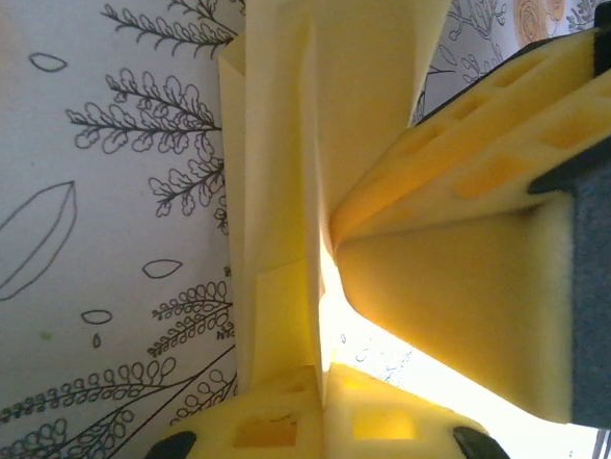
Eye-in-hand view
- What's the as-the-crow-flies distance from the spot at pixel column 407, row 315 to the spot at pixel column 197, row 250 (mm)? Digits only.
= 41
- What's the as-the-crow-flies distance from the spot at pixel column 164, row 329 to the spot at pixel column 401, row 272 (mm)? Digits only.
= 44
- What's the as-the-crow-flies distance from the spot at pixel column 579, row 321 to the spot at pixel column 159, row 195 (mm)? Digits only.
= 68
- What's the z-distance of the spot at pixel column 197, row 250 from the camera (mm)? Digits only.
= 79
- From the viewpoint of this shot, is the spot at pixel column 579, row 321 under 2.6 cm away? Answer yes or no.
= No
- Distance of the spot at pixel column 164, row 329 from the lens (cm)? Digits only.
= 7.4
